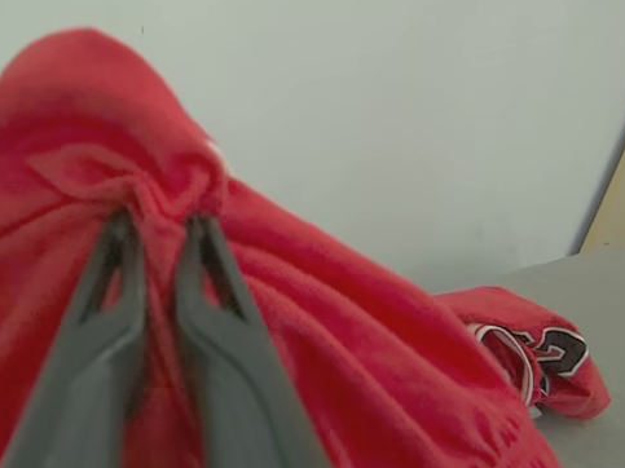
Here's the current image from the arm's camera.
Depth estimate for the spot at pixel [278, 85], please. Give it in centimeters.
Around 78.5 cm.

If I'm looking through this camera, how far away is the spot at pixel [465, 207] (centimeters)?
Around 127.7 cm.

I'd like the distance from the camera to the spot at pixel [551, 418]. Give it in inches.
Around 24.7 in.

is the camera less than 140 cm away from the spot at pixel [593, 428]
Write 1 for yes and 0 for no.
1

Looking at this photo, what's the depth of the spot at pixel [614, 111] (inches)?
Around 63.2 in.

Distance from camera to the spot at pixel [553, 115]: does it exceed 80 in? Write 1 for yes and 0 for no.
0

